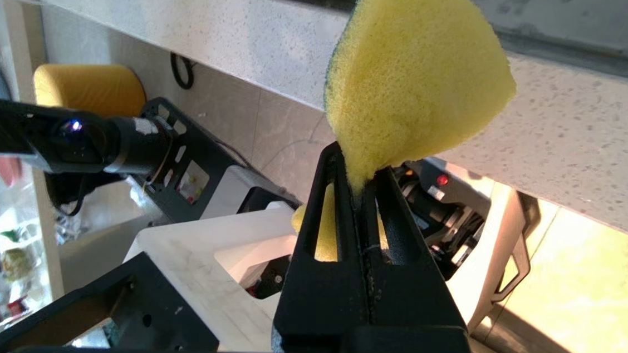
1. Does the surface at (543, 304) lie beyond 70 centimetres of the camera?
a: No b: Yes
b
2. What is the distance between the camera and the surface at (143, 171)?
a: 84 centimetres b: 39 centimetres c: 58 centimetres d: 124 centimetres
c
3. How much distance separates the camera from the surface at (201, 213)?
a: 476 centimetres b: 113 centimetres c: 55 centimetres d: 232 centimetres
c
